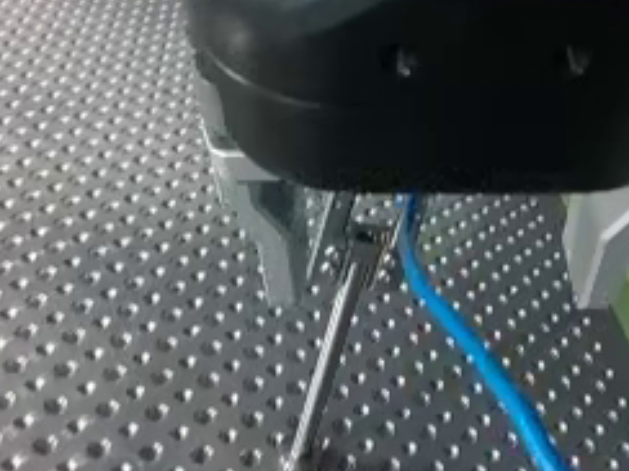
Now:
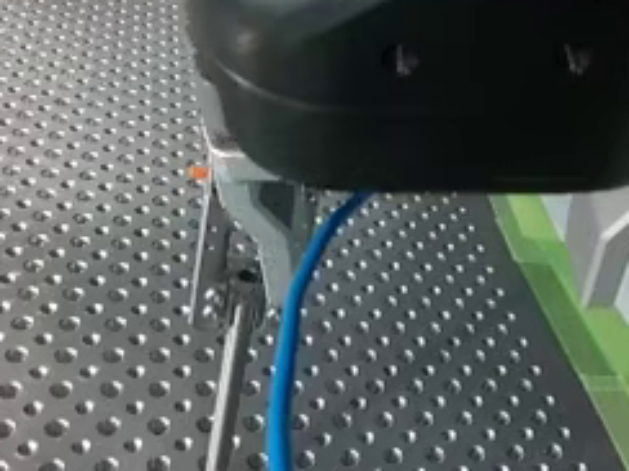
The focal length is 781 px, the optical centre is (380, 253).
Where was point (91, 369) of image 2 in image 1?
[193, 329]
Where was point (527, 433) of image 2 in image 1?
[598, 430]
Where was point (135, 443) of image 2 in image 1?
[230, 399]
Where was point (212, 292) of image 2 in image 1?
[332, 245]
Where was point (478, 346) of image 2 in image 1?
[552, 344]
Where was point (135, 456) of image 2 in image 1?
[231, 410]
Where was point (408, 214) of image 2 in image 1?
[488, 219]
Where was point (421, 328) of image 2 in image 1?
[497, 323]
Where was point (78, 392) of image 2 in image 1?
[181, 348]
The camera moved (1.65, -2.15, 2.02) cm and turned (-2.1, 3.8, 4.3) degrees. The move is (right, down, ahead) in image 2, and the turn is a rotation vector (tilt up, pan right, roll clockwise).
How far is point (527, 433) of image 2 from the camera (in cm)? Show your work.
Same point in image 1: (598, 430)
Lens distortion: small
Corrected for the turn = (598, 430) rotated by (2.1, -3.8, -4.3) degrees = (553, 383)
Shift in y = 383 - 433 = -50 px
Pixels from centre = 383 - 253 = 130 px
Depth = (focal length · move down - pixels from centre · move ahead) / shift = (781 · (-2.15) - 130 · 2.02) / (-50) = (-1679.15 - 262.6) / (-50) = -1941.75 / (-50) = 38.8 cm
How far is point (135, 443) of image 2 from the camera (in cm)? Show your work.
Same point in image 1: (230, 399)
Lens distortion: small
Corrected for the turn = (230, 399) rotated by (2.1, -3.8, -4.3) degrees = (187, 384)
Shift in y = 384 - 443 = -59 px
Pixels from centre = 384 - 253 = 131 px
Depth = (focal length · move down - pixels from centre · move ahead) / shift = (781 · (-2.15) - 131 · 2.02) / (-59) = (-1679.15 - 264.62) / (-59) = -1943.77 / (-59) = 32.9 cm
